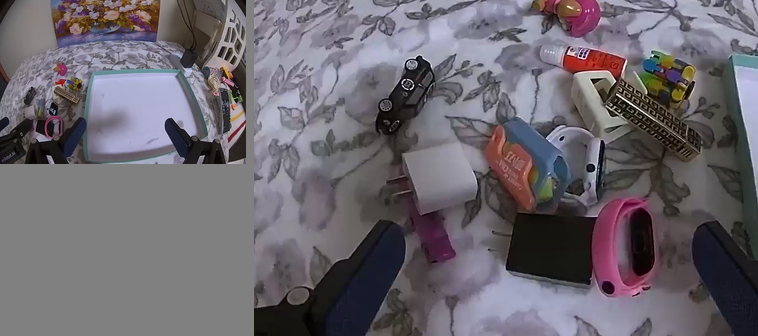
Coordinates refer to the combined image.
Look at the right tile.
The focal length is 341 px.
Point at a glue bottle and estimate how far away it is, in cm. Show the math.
Pixel: (583, 59)
Endpoints: (539, 54), (625, 66)
Size in the image = √((625 − 539)² + (66 − 54)²) = 87 px
Actual size ≈ 7.6 cm
Distance = focal length × actual size ÷ size in the image = 341 × 7.6 ÷ 87 = 29.8 cm
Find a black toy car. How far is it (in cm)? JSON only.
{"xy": [405, 94], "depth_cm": 25.6}
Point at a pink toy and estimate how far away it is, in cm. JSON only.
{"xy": [573, 8], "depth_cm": 29.4}
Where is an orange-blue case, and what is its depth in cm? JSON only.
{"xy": [525, 163], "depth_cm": 20.5}
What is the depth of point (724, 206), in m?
0.222
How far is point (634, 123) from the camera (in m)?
0.235
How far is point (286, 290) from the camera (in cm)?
19.0
